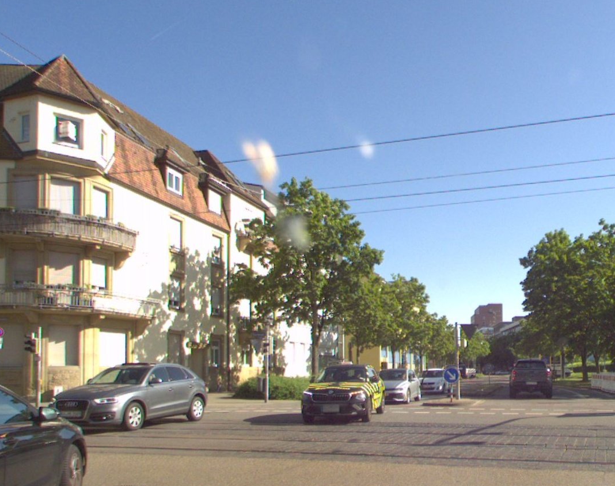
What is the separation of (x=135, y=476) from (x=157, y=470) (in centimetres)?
47

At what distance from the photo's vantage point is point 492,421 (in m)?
12.9

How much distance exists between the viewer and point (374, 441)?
391 inches

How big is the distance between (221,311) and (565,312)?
2675 cm

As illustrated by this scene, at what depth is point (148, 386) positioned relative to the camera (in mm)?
14540

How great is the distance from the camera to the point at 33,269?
97.0ft

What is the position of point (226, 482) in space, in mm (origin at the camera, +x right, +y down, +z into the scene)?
(-1008, 2928, 7018)

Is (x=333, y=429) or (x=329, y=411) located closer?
(x=333, y=429)

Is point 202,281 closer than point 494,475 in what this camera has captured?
No

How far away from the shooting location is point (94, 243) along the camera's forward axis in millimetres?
30013

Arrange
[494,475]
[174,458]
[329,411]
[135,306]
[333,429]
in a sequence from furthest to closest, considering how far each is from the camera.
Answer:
[135,306]
[329,411]
[333,429]
[174,458]
[494,475]

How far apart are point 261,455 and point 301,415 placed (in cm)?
788

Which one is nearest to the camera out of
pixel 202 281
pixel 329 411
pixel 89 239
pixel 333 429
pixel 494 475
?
pixel 494 475

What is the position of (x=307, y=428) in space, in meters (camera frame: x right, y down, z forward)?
(-0.02, 4.24, 12.98)

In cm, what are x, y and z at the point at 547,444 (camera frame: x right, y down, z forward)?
(397, 327, 840)

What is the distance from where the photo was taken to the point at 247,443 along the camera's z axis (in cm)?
1034

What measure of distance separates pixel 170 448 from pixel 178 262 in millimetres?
27367

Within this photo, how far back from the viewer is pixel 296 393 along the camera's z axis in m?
29.2

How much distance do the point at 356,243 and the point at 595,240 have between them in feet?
61.4

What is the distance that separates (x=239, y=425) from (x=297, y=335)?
37.7 meters

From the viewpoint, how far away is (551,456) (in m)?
7.30

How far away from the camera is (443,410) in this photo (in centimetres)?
1729
